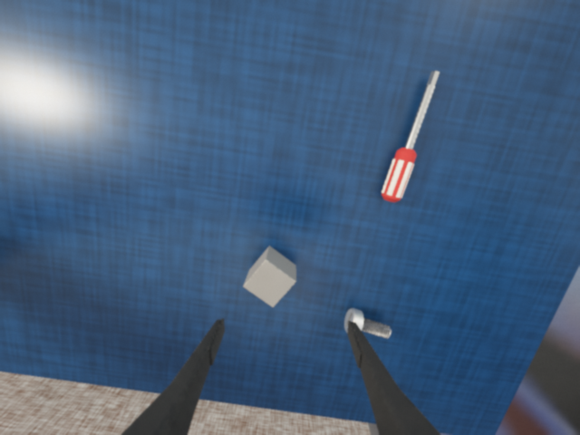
gripper move toward the screwdriver near (406,154) (mm): right by 92; up by 94; forward by 77
side shift to align with the cube near (271,276) (mm): left by 13
move to the spot at pixel (361,180) in tool frame (mm): right by 63; up by 72; forward by 92
tool-frame planar gripper move to the spot at pixel (105,16) (mm): left by 135; up by 194
measured fingertip distance to the bolt near (366,323) (mm): 121
